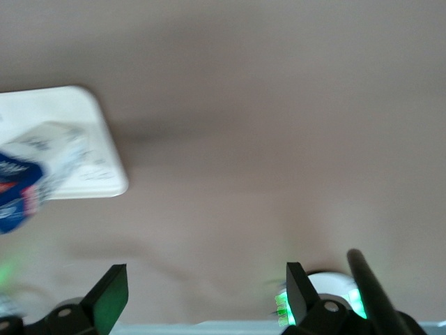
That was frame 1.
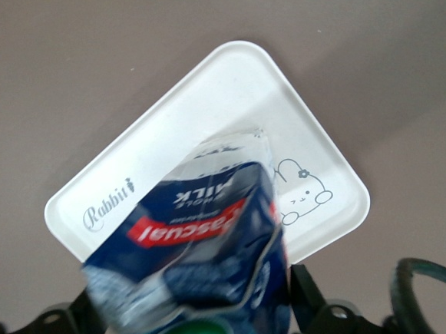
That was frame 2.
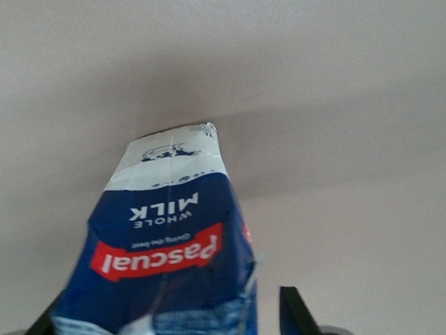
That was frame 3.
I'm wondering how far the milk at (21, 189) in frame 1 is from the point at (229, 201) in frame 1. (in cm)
about 32.8cm
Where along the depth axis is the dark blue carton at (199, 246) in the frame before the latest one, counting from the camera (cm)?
about 10.8cm
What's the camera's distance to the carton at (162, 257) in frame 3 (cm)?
about 12.4cm
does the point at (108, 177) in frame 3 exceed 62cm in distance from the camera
nope
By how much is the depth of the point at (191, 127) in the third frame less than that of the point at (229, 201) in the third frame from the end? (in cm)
25.0cm
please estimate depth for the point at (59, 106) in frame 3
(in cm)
about 26.8cm
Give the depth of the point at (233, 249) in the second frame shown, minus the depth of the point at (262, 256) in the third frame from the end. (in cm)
-50.6cm
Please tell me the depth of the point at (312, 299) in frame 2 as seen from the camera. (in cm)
about 11.6cm
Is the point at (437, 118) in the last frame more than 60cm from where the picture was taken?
nope
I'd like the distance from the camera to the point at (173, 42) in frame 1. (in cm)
about 37.2cm
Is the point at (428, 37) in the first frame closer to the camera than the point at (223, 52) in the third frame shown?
nope
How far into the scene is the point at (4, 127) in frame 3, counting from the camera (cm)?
about 27.3cm
